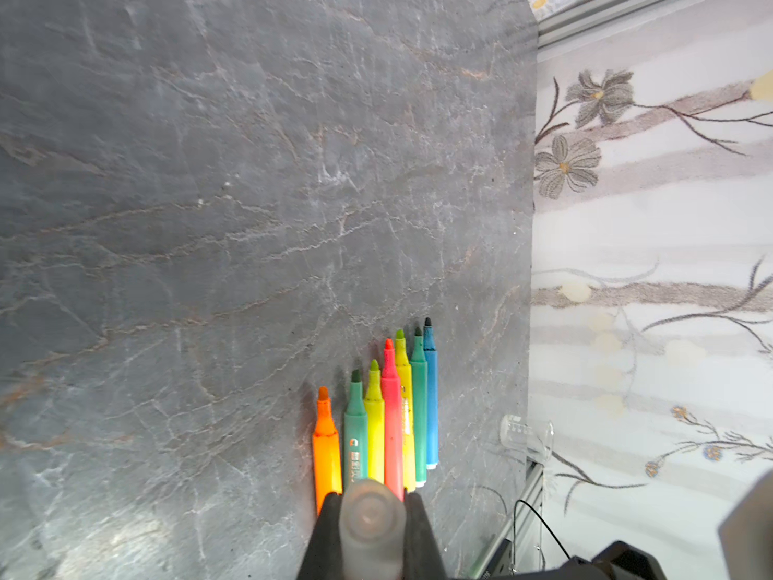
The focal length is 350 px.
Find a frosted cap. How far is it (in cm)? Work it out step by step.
Position in the image: (371, 518)
Edge pixels: (340, 535), (403, 539)
Span in pixels = √((403 − 340)² + (539 − 535)²) = 63 px
Physical span ≈ 1.4 cm
Distance = focal length × physical span ÷ span in pixels = 350 × 1.4 ÷ 63 = 7.8 cm
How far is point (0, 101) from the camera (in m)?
0.104
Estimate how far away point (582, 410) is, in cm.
62.7
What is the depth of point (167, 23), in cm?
13.8
